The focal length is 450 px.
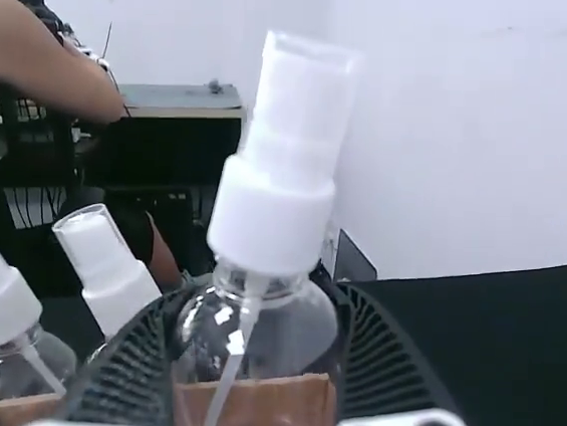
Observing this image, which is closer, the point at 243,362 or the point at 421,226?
the point at 243,362

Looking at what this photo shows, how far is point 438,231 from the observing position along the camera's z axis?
87.4 centimetres

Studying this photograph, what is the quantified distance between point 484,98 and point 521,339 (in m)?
0.506

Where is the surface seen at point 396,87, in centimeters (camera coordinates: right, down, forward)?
(24.1, -26.5, 97.4)

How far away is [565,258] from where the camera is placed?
0.603 m

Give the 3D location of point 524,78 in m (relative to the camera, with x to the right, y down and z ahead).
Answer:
(0.338, -0.188, 0.647)

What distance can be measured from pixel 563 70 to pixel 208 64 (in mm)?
1407

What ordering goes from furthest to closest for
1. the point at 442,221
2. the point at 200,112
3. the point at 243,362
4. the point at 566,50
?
the point at 200,112 → the point at 442,221 → the point at 566,50 → the point at 243,362

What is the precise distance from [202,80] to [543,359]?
5.535 ft

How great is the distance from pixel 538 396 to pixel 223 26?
5.519ft

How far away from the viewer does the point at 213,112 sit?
1.642 metres

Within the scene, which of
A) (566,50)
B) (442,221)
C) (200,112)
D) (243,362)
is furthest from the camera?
(200,112)

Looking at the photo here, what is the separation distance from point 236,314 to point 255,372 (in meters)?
0.014

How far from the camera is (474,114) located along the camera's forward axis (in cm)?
75.4

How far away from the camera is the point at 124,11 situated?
172.1 centimetres

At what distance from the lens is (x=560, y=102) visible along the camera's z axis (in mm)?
592

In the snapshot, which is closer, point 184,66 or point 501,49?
point 501,49

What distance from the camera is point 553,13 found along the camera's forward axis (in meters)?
0.590

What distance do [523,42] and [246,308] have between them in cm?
69.0

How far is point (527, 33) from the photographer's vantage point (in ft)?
2.083

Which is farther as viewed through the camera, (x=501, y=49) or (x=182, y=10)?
(x=182, y=10)

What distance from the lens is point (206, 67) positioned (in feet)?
5.826

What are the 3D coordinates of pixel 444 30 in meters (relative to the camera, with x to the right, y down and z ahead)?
(0.281, -0.319, 0.808)
